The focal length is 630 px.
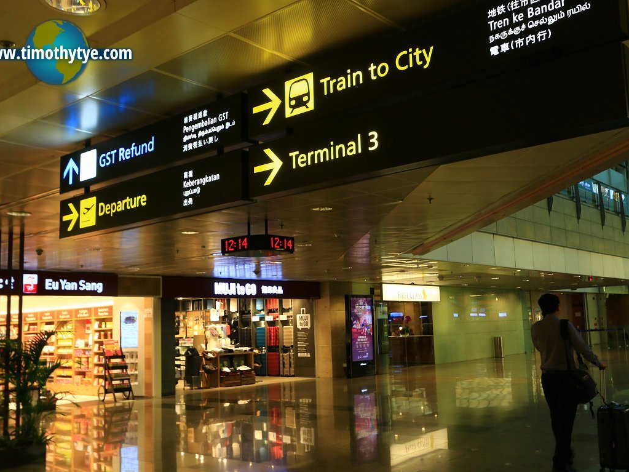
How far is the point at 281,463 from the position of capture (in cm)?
660

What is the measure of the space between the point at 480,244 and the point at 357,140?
494 inches

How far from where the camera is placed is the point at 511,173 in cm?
743

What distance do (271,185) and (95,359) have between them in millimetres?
15216

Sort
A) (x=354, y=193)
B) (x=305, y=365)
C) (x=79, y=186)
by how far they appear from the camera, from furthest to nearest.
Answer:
(x=305, y=365) → (x=354, y=193) → (x=79, y=186)

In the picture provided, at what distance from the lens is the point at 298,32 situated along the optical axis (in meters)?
3.82

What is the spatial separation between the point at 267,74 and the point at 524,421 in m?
6.36

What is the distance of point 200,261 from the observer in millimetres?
13268

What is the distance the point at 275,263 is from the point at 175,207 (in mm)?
9216

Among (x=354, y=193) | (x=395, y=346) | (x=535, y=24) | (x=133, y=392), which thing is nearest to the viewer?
(x=535, y=24)

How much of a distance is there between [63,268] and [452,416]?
29.8 feet

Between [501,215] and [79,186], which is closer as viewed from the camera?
[79,186]

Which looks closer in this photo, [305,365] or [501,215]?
[501,215]

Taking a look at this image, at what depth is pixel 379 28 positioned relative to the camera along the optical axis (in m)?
3.84

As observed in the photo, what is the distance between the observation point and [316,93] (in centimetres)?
385

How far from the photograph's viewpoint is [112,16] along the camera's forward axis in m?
3.77

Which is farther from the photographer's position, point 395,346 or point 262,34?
point 395,346

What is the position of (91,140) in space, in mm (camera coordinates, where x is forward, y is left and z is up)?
(5625, 1986, 851)

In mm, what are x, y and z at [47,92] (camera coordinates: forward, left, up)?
(4479, 1894, 1018)

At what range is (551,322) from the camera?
5683mm

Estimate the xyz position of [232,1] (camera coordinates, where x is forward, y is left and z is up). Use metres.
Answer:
(3.42, 0.45, 1.28)

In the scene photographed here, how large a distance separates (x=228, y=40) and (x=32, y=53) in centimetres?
120

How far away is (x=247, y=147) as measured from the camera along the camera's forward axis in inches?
173
